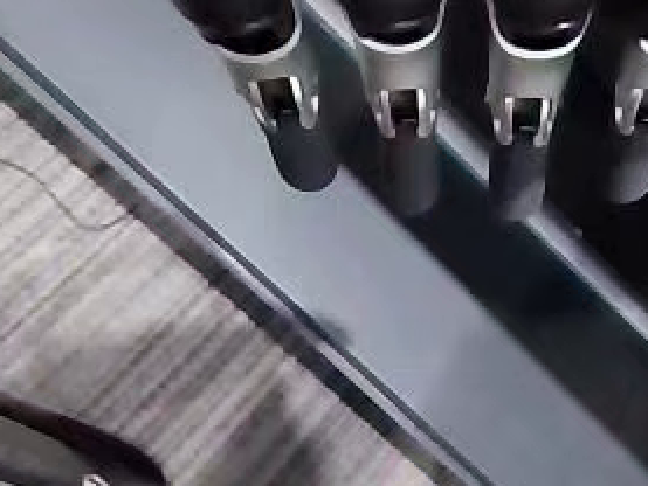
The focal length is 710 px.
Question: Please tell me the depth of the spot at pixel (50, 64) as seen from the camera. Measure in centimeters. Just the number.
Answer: 49.9

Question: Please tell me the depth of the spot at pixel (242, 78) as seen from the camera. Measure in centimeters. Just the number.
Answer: 13.9

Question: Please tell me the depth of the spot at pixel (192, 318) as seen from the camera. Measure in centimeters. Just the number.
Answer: 62.0

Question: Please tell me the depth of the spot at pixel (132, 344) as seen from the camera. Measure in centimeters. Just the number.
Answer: 60.5

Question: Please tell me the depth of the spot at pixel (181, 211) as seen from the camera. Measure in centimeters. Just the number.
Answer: 49.6

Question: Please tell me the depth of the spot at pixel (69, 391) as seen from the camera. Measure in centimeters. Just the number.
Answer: 58.6

